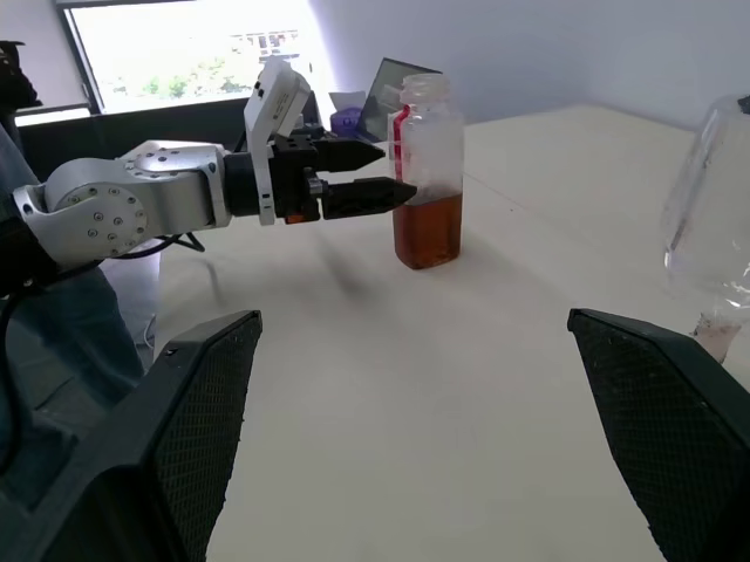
Moving your eyes downward from the top of the picture, which do you hit first: the bottle at 425,131 or the drink?
the bottle
If you index the photo as a matrix with rows counted from the top, does the bottle at 425,131 sit in an earlier row than the drink?
yes
